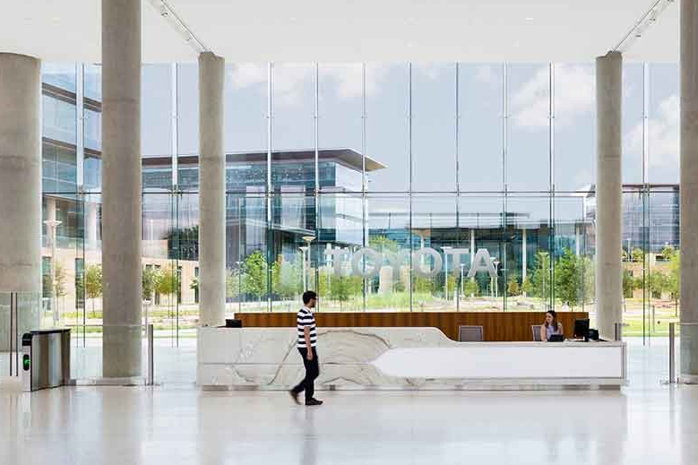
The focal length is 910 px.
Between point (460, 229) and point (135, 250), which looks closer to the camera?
point (135, 250)

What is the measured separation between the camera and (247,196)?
28.8m

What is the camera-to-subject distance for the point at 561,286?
27.8m

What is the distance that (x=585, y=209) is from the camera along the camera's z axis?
1089 inches

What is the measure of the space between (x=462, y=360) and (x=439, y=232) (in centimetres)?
1425

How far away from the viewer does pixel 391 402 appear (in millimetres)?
12767

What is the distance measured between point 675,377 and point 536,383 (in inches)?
110

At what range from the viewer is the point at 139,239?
16.2 metres

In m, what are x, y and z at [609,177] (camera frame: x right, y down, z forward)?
(7.03, -1.47, 24.05)

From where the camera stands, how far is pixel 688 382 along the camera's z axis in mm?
14833

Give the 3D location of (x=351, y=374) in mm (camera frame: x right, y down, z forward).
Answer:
(48, 2209, 14250)

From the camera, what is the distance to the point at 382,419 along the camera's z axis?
11.1 metres

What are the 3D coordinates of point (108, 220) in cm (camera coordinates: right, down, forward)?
(-416, -21, 1610)

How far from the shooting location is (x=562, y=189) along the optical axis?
27713mm

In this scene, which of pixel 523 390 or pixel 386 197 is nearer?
pixel 523 390

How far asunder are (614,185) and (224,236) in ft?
35.0

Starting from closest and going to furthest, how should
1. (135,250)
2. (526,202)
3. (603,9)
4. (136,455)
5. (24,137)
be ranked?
(136,455), (135,250), (603,9), (24,137), (526,202)

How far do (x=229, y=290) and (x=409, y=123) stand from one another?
757 centimetres

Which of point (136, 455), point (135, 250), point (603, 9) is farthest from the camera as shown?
point (603, 9)

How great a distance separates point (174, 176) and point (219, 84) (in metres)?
5.12

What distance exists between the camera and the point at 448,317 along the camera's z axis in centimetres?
1786

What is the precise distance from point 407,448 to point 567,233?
64.7 ft

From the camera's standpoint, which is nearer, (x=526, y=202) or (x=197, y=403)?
(x=197, y=403)
